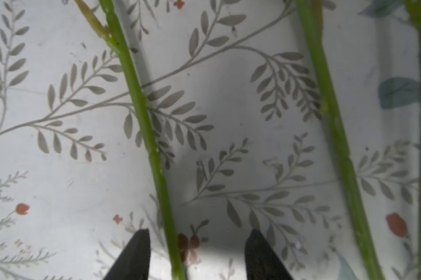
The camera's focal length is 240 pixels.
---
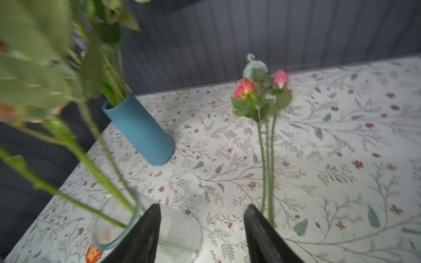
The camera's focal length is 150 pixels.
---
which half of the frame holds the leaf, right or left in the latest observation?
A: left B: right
B: right

